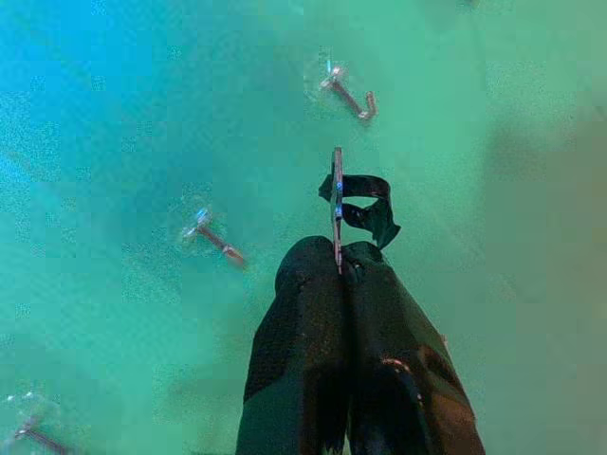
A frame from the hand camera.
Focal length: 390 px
the hook @ 346,94 distance to camera (inches) = 7.0
the surface at 376,164 distance to camera (inches) = 7.3
the surface at 212,48 distance to camera (inches) = 6.3
the surface at 330,342 distance to camera (inches) = 2.5
the surface at 147,364 distance to camera (inches) = 6.4
the surface at 207,151 distance to camera (inches) = 6.4
the surface at 156,342 depth estimate (inches) = 6.4
